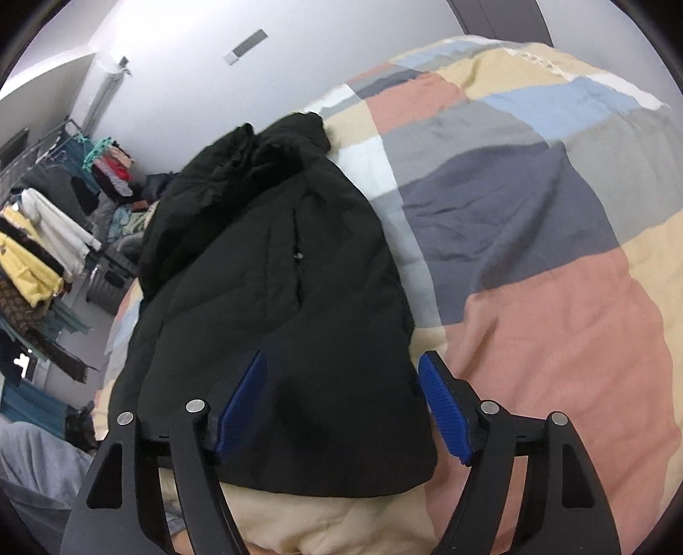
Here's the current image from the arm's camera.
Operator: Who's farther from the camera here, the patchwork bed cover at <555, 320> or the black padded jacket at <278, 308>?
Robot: black padded jacket
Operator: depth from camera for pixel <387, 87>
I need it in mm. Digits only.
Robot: 479
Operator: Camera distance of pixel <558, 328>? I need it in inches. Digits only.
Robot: 4.5
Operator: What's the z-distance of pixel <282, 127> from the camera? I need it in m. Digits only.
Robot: 0.336
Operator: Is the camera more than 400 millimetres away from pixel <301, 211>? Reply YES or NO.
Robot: NO
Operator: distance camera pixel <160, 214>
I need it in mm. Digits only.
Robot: 369
